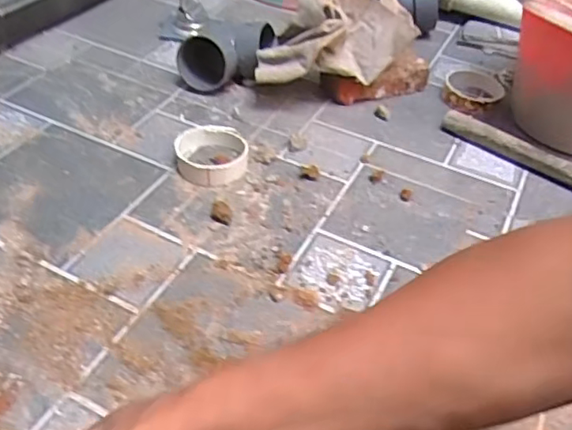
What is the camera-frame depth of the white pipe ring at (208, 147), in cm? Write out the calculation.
Opposite edges: (175, 155), (248, 155)
True size parallel to the image plane ≈ 9.4 cm
Apparent size = 248 - 175 = 73 px
Focal length ≈ 580 px
Distance from the camera = focal length * true size / apparent size = 580 * 9.4 / 73 = 74.7 cm
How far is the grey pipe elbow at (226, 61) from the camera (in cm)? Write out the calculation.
Opposite edges: (179, 46), (270, 46)
True size parallel to the image plane ≈ 13.4 cm
Apparent size = 270 - 179 = 91 px
Distance from the camera = focal length * true size / apparent size = 580 * 13.4 / 91 = 85.4 cm
